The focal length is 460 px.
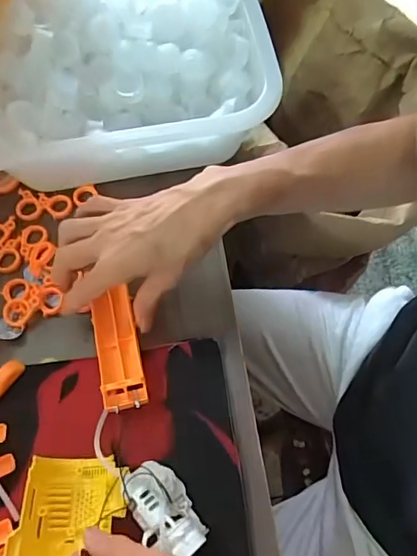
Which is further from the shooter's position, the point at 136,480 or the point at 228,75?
the point at 228,75

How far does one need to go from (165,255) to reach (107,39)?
261 mm

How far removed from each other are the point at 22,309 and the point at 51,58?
0.24 metres

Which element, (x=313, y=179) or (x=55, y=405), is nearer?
(x=313, y=179)

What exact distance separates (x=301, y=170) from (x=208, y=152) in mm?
136

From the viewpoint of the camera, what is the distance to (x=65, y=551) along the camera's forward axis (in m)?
0.33

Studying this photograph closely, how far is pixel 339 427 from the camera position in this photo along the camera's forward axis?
43.1 centimetres

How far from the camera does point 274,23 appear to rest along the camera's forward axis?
750 millimetres

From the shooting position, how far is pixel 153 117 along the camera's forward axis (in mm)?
471

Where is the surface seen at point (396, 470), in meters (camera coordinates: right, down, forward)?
(0.127, 0.130, 0.301)

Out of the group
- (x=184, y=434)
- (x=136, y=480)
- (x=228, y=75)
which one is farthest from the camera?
(x=228, y=75)

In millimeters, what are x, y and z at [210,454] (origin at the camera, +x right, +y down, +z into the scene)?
(2, 138, 356)

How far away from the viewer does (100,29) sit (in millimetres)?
459

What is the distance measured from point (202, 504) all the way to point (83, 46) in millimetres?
424

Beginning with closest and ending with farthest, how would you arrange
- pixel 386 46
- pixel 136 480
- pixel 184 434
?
pixel 136 480
pixel 184 434
pixel 386 46

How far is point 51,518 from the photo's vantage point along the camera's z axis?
334 millimetres

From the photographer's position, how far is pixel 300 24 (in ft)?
2.42

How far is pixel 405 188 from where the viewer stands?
1.228ft

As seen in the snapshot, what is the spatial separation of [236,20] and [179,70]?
0.08 metres

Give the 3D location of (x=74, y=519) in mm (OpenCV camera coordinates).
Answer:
(-98, 177, 339)

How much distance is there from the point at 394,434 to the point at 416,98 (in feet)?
1.68

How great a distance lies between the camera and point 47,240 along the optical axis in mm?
450

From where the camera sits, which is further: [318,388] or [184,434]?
[318,388]
